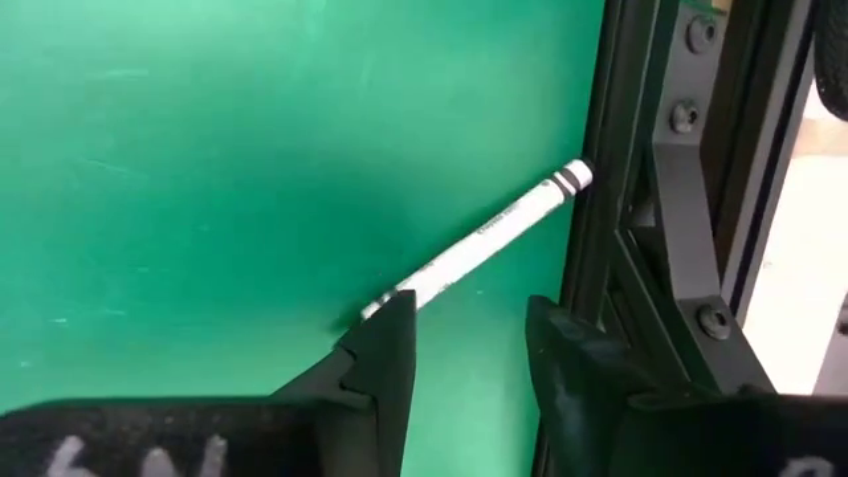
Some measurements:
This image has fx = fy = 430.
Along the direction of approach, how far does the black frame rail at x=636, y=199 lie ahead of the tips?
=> Approx. 2.0 cm.
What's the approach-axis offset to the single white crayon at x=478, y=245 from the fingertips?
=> Approx. 1.5 cm.
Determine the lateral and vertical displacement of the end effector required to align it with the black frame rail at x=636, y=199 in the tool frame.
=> Right by 4.8 cm and up by 2.4 cm.
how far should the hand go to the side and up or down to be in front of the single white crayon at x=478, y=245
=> Right by 0.4 cm and up by 1.3 cm.
